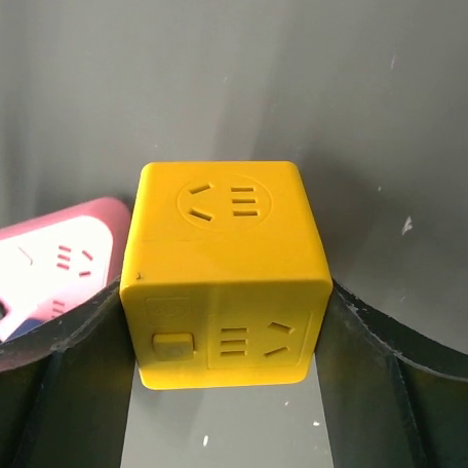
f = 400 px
(1) Which edge of the photo, right or left, is the socket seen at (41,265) nearer to?
Solution: Left
(2) If I put my fingers on the right side of the yellow cube seen at (226,283), from the camera's view, are they between the yellow cube seen at (226,283) and the socket?
Solution: No
(3) To focus on the yellow cube seen at (226,283) instead of the socket, should a photographer set the lens farther or nearer?
Solution: Nearer
